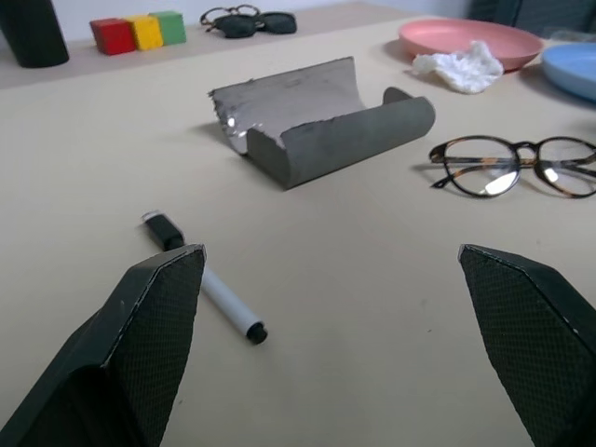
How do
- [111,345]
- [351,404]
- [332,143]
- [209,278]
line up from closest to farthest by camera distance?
[111,345], [351,404], [209,278], [332,143]

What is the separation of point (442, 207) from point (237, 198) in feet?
0.444

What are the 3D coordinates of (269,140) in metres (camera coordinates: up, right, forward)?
(0.058, -0.019, 0.252)

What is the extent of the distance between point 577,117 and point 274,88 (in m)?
0.290

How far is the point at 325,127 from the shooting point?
0.248m

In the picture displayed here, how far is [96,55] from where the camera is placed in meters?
0.533

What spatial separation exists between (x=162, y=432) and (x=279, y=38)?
2.079 ft

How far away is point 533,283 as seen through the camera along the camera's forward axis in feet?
0.232

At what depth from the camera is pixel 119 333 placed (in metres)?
0.060

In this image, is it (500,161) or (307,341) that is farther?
(500,161)

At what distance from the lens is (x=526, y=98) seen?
39.1 centimetres

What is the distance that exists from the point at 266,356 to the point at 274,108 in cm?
23.1

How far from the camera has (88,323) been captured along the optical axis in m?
0.064

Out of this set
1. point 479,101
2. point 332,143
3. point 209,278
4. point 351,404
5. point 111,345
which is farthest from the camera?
point 479,101

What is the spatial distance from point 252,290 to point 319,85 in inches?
9.13

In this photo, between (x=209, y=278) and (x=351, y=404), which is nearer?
(x=351, y=404)

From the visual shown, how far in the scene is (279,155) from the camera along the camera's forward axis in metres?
0.248

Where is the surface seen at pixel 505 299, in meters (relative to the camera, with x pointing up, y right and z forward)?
(-0.017, 0.046, 0.081)

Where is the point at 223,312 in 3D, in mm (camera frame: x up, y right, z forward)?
(-41, -35, 172)

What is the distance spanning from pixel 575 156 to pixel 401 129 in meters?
0.139

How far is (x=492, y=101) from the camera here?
1.262ft

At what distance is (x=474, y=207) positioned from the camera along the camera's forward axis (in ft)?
0.786

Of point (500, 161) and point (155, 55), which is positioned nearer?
point (500, 161)
